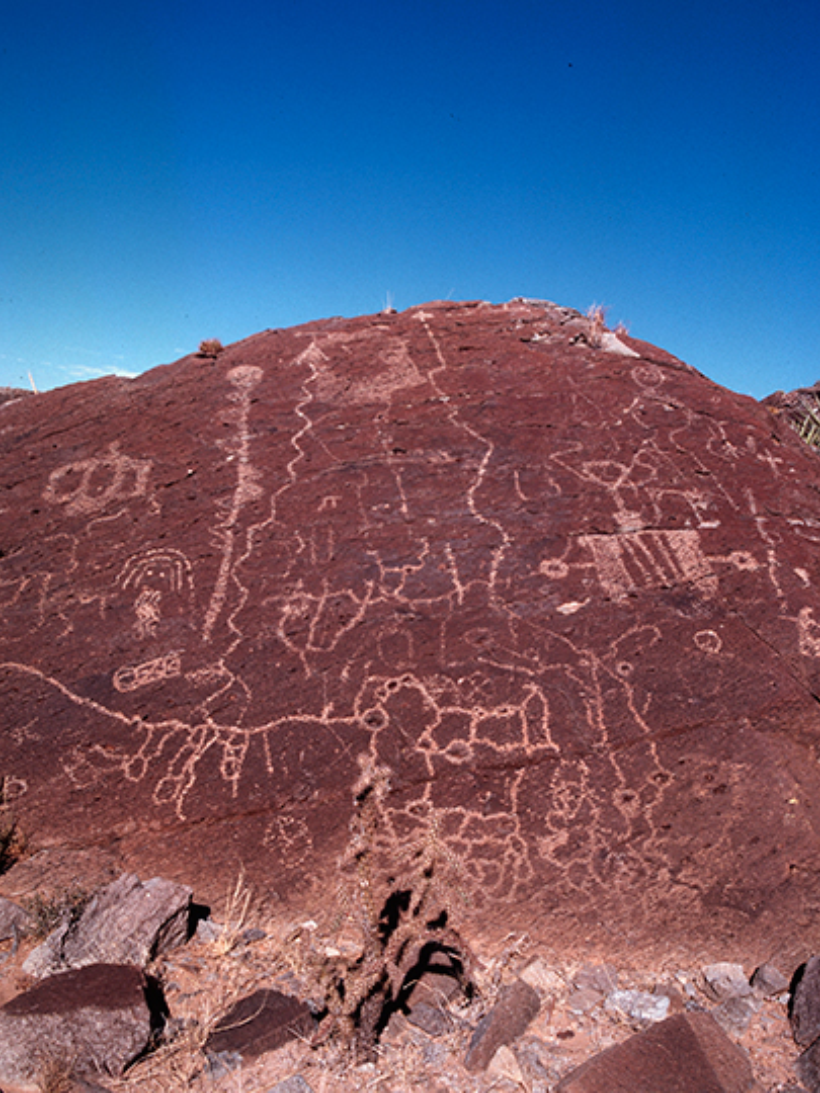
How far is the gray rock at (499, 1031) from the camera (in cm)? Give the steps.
Opposite edges: (532, 987), (468, 1070)
Real span ≈ 39.8 cm
Apparent span = √((532 − 468)² + (1070 − 987)²) = 105 px
Focal length ≈ 760 px
Depth = focal length × real span / apparent span = 760 × 39.8 / 105 = 288.1 cm
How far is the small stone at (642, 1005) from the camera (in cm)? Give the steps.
Opposite edges: (604, 1000), (669, 1013)
Real span ≈ 26.1 cm
Apparent span = √((669 − 604)² + (1013 − 1000)²) = 66 px
Depth = focal length × real span / apparent span = 760 × 26.1 / 66 = 300.5 cm
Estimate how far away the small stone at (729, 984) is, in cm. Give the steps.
Opposite edges: (707, 986), (747, 977)
Real span ≈ 16.8 cm
Apparent span = √((747 − 707)² + (986 − 977)²) = 41 px
Depth = focal length × real span / apparent span = 760 × 16.8 / 41 = 311.4 cm
